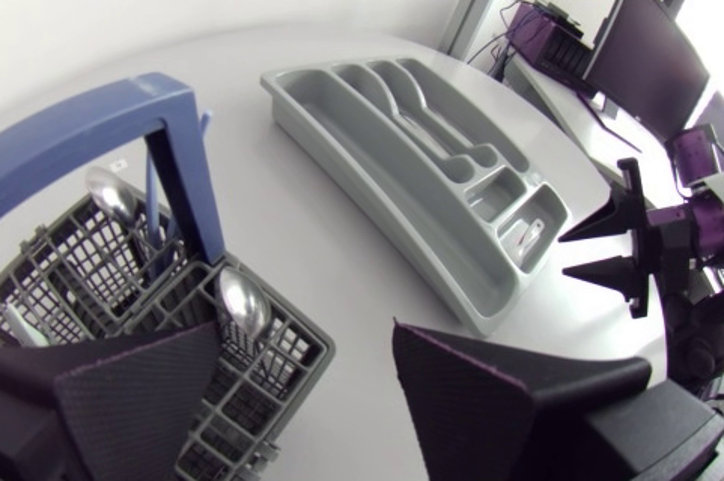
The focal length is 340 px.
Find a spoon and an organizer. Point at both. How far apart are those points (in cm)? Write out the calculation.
Spoon: at (244, 299), depth ≈ 13.0 cm
Organizer: at (438, 176), depth ≈ 32.5 cm
Gap in the image plane ≈ 17.4 cm
Depth gap = 32.5 - 13.0 = 19.5 cm
Straight-line distance = sqrt(gap in the image plane^2 + depth gap^2) = sqrt(17.4^2 + 19.5^2) = 26.1 cm
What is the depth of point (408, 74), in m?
0.438
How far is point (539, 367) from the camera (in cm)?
5.1
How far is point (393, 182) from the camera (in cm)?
36.9
